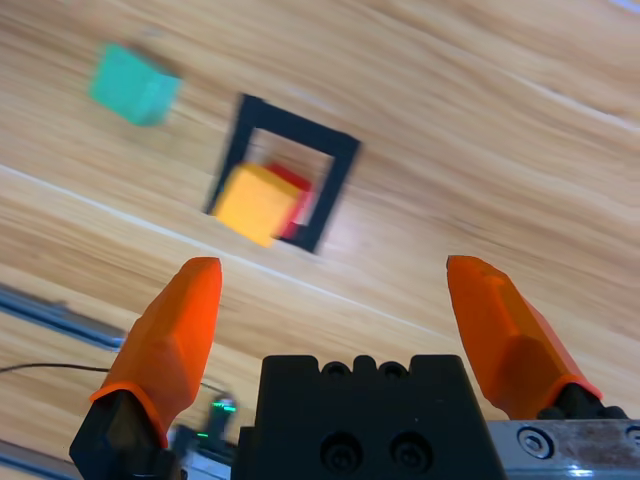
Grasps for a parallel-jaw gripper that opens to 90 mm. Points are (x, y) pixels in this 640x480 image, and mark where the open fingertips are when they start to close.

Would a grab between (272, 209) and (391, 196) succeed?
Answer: No

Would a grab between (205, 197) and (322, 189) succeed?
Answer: Yes

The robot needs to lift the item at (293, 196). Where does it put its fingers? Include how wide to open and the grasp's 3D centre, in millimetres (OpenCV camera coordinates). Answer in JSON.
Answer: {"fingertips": [[222, 175], [301, 222]], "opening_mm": 64, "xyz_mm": [-40, -35, 275]}

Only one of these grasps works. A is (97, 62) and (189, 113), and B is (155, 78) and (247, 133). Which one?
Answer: A

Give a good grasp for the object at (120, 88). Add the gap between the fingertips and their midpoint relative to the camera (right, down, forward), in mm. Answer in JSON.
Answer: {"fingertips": [[97, 60], [189, 117]], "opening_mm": 78, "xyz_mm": [-132, -120, 293]}

